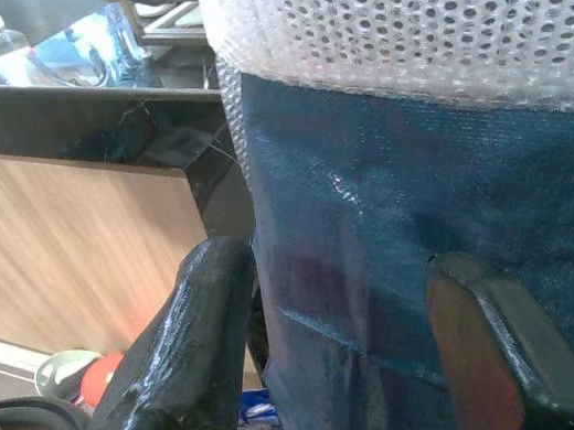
the depth at the spot at pixel (x=395, y=206) (centimeters)?
~28 cm
How much farther from the viewer is the spot at pixel (x=351, y=352) than the spot at pixel (x=456, y=162) (centimeters)?
~15 cm
Find the distance between the spot at pixel (x=571, y=254) and the camera. Answer in centimeters.
~24 cm
What's the distance from my viewpoint to the spot at pixel (x=402, y=7) (centimeters)?
~19 cm
How much distance lies between the spot at pixel (x=571, y=254) and the spot at pixel (x=54, y=182), point to point (centimeters)?
~64 cm
Could you work out the distance between the spot at pixel (x=456, y=162) and the spot at pixel (x=395, y=206) (centimeters)?
~5 cm
